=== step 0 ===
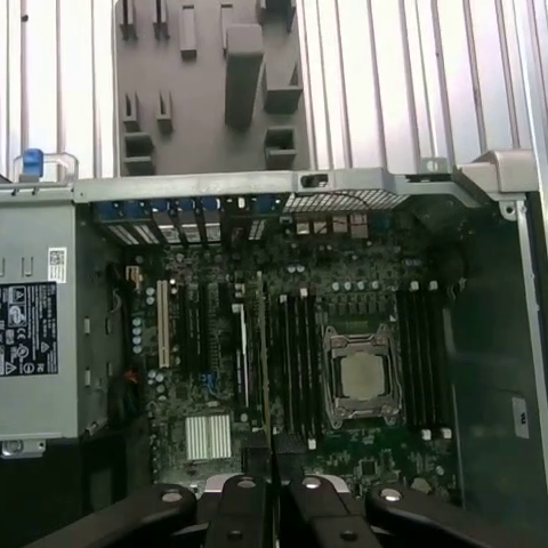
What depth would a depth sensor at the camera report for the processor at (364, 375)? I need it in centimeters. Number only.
45.5
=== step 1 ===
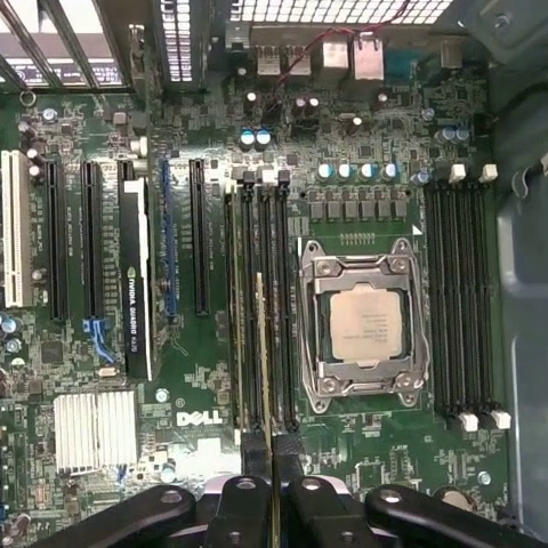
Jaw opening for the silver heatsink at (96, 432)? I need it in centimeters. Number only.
4.3
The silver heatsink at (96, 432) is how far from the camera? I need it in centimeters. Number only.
25.1
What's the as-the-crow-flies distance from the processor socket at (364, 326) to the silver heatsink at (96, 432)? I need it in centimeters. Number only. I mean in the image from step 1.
16.4
